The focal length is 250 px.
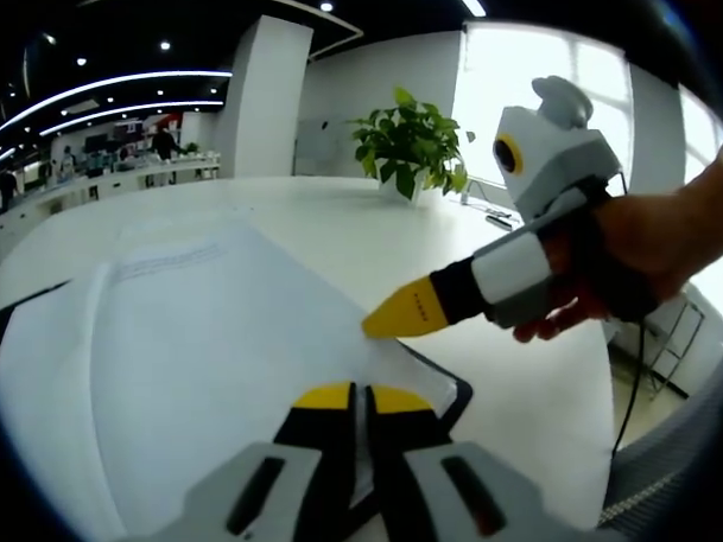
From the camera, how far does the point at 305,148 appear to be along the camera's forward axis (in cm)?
317.7

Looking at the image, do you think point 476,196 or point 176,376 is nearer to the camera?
point 176,376

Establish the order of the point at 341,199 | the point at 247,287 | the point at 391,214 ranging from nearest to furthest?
the point at 247,287
the point at 391,214
the point at 341,199

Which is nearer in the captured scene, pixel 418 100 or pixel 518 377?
pixel 518 377

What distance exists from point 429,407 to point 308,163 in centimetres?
369.1

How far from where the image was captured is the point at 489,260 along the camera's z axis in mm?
95

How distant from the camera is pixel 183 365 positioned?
0.348ft

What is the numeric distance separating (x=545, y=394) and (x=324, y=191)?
28.47 inches

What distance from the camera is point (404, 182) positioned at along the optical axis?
633 millimetres

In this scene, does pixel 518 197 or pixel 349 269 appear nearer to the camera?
pixel 518 197

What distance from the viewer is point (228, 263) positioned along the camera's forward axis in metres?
0.22

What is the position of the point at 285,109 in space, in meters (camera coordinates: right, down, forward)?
(-0.871, -1.847, 2.334)

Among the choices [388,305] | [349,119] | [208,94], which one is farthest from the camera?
[208,94]

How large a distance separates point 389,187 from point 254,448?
2.353 feet

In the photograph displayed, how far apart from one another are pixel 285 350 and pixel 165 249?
0.21 m

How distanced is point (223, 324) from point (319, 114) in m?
3.75

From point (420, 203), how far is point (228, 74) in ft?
16.83

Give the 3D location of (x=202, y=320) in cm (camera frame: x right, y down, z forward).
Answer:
(-10.6, 3.4, 14.1)

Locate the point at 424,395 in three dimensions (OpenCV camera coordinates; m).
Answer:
(0.033, 0.066, 0.118)

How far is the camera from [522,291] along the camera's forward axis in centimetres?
8.8

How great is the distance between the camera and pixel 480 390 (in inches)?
5.32

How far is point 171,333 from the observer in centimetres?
12.3

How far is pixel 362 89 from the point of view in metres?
2.56
